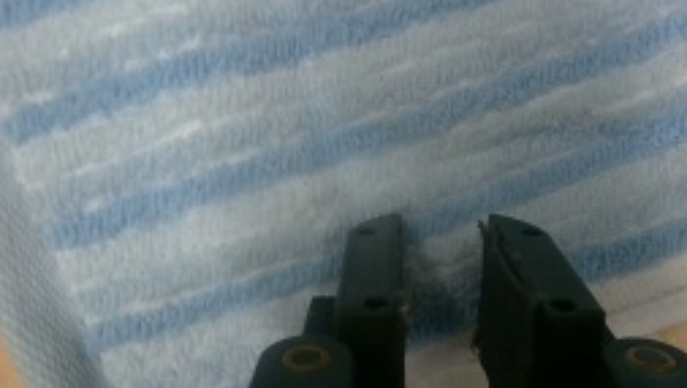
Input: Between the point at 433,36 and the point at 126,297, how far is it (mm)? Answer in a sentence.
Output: The Euclidean distance from the point at 126,297 to the point at 433,36 measures 77 mm.
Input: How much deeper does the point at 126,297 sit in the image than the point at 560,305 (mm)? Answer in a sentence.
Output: From the viewpoint, the point at 126,297 is farther than the point at 560,305 by approximately 40 mm.
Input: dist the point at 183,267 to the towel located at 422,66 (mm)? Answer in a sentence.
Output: A straight line from the point at 183,267 to the towel located at 422,66 would be 60 mm long.
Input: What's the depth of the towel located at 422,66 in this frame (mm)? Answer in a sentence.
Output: As far as I can tell, the towel located at 422,66 is 116 mm from the camera.
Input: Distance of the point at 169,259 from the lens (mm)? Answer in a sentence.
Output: The depth at the point at 169,259 is 113 mm.
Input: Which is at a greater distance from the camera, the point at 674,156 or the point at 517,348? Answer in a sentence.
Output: Of the point at 674,156 and the point at 517,348, the camera is farther from the point at 674,156.
